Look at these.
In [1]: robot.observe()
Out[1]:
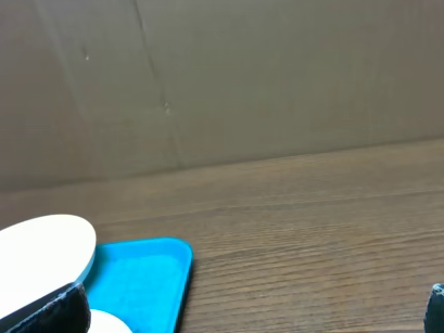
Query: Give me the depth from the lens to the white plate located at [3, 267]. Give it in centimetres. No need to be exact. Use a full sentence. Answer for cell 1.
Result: The camera sees the white plate located at [3, 267] at a depth of 45 centimetres.
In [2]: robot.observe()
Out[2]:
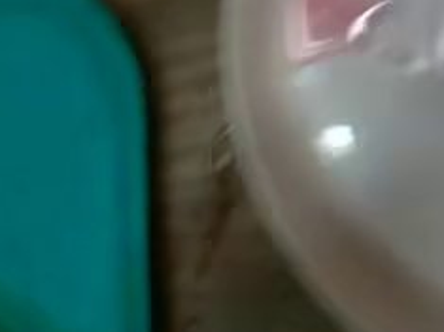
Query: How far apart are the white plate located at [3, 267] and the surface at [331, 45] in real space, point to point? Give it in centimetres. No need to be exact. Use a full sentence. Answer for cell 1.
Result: The Euclidean distance from the white plate located at [3, 267] to the surface at [331, 45] measures 53 centimetres.
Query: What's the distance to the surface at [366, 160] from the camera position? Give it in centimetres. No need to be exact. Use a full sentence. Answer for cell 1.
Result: In camera coordinates, the surface at [366, 160] has a depth of 54 centimetres.
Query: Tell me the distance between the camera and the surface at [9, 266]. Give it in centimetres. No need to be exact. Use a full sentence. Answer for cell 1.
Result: The distance between the lens and the surface at [9, 266] is 45 centimetres.
